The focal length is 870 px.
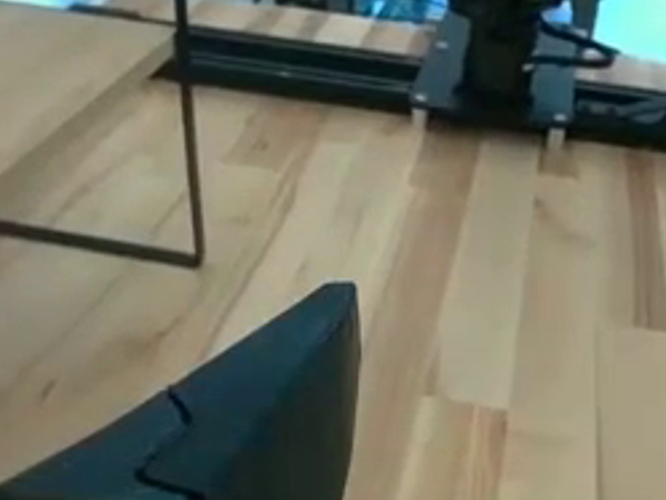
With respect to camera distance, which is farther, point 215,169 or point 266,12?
point 266,12

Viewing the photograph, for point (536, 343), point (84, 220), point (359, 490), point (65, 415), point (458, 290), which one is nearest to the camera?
point (359, 490)

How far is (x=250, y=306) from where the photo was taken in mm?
497

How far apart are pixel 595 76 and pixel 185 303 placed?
430 mm

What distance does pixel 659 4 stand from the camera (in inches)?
120.03

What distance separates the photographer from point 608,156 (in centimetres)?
64.0

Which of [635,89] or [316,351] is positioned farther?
[635,89]

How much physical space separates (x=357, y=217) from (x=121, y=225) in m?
0.146

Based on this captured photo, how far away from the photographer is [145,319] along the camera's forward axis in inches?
19.23

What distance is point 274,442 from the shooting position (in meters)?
0.075

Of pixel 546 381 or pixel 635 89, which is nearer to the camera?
pixel 546 381

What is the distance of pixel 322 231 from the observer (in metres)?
0.555

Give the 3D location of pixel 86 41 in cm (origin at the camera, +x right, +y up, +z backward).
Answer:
(-11.6, 10.0, -42.3)

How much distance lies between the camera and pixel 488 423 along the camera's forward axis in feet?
1.400

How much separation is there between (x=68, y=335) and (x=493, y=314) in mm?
228

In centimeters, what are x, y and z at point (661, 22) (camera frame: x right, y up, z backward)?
(115.9, 79.9, -288.0)

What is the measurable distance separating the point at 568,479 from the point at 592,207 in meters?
0.239

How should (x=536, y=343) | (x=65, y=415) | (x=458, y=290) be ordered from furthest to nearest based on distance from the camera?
(x=458, y=290), (x=536, y=343), (x=65, y=415)

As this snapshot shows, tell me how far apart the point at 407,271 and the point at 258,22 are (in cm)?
39.2

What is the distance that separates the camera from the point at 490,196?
1.950 feet

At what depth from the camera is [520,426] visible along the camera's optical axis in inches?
16.80

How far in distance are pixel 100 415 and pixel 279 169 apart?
0.236 meters

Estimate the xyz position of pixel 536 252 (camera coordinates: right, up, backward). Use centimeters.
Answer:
(13.0, -0.2, -54.2)
